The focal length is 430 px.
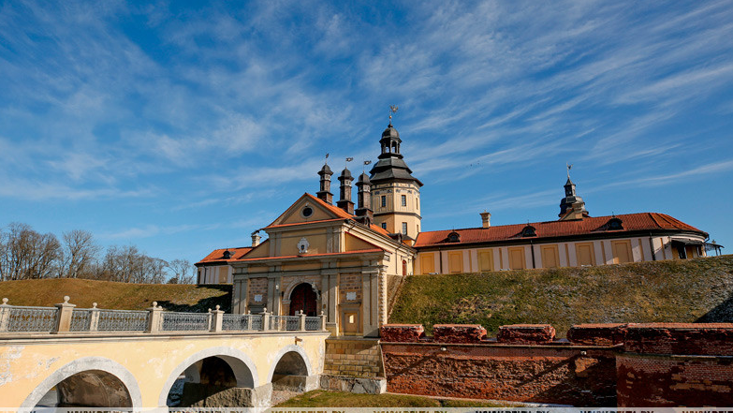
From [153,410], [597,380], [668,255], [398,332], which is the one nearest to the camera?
[153,410]

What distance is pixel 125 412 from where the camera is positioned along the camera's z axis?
11.7 metres

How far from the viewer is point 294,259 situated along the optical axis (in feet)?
81.3

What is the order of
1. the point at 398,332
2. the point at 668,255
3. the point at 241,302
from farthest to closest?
the point at 668,255 > the point at 241,302 > the point at 398,332

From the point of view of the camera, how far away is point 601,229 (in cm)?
3347

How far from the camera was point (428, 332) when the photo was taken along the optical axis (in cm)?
2201

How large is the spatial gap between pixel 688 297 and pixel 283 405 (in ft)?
63.8

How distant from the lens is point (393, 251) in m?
31.2

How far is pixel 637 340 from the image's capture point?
1145 cm

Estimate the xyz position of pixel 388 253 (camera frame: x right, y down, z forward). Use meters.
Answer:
(1.22, 2.59, 23.49)

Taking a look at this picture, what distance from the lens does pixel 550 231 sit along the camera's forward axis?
3494 centimetres

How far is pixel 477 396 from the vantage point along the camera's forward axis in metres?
17.6

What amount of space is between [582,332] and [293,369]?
12.6m

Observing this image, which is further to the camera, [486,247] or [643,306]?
[486,247]

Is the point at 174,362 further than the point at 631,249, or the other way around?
the point at 631,249

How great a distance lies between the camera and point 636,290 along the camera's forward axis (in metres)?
22.2

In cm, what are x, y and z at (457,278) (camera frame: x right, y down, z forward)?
(563, 451, 2673)

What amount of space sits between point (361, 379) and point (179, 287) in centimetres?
2348

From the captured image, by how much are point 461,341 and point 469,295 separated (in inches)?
242

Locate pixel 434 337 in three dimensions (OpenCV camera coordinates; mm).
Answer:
(3055, 5894, 19231)

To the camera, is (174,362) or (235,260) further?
(235,260)

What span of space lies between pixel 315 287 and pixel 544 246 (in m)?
19.7

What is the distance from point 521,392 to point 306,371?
9.47 m
